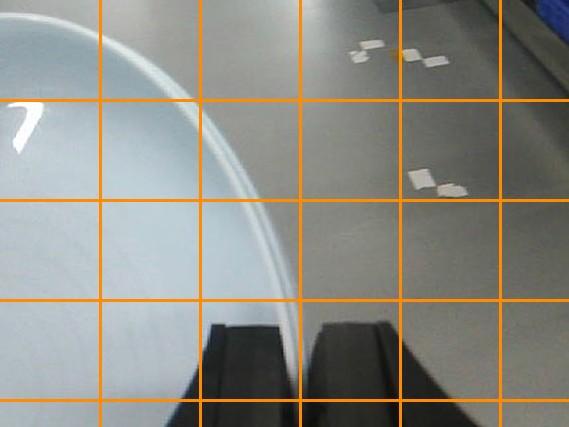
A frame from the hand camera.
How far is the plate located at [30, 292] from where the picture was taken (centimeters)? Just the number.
17.7
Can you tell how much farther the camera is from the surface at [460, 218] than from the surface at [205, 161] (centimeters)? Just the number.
134.6
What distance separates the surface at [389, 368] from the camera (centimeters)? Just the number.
9.8
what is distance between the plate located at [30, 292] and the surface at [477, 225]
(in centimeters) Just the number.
139.3
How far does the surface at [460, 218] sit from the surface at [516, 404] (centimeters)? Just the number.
44.8
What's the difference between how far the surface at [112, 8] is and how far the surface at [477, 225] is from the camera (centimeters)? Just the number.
80.7
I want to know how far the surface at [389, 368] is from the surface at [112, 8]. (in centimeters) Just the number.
238.4
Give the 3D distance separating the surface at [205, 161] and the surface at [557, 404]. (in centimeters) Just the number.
119.6
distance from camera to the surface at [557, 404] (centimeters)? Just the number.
118.1
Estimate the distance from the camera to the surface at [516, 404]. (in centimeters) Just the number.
118.8
